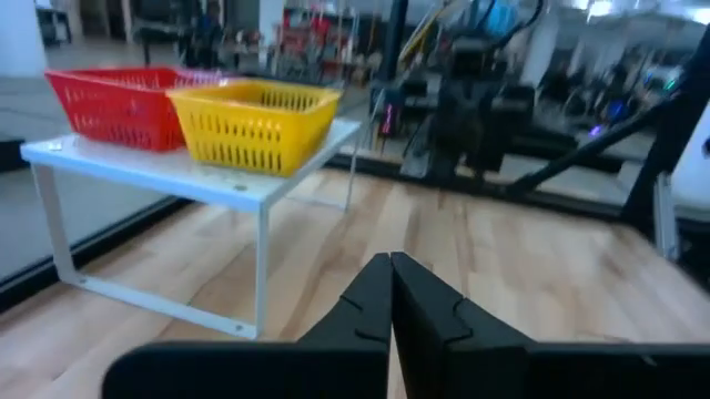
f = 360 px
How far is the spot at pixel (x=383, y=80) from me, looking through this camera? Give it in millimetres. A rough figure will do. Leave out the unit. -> 1126
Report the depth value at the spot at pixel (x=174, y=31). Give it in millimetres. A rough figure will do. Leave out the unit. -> 4275
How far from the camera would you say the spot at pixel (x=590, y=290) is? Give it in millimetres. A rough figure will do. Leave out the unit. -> 449
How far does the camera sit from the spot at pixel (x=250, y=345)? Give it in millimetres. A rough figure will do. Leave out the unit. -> 36
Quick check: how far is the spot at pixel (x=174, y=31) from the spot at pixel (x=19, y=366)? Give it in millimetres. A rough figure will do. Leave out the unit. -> 4968
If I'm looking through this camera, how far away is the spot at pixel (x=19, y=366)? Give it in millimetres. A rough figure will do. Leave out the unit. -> 263
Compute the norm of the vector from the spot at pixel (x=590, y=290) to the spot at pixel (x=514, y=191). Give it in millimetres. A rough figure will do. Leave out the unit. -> 277
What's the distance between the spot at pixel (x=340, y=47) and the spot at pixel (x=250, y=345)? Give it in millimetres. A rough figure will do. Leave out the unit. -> 4100
